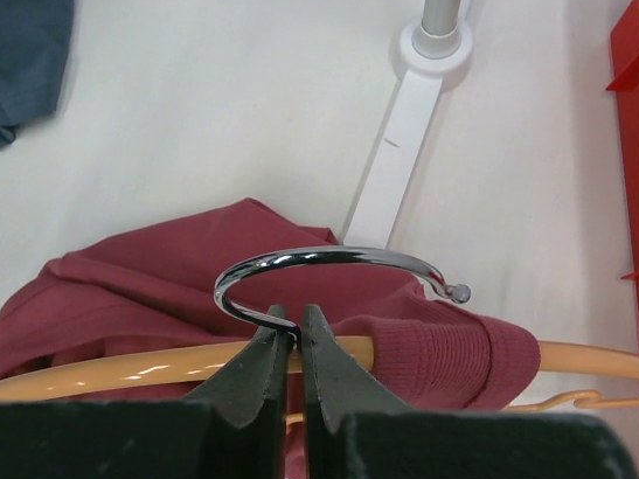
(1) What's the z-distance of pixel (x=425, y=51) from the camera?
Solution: 34.5 centimeters from the camera.
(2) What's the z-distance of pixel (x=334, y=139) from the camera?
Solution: 36.2 centimeters from the camera.
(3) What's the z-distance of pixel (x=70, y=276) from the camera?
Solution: 30.7 centimeters from the camera.
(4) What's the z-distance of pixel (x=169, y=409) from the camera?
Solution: 3.4 centimeters from the camera.
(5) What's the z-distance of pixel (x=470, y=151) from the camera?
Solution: 35.3 centimeters from the camera.
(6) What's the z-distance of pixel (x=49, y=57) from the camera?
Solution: 38.1 centimeters from the camera.
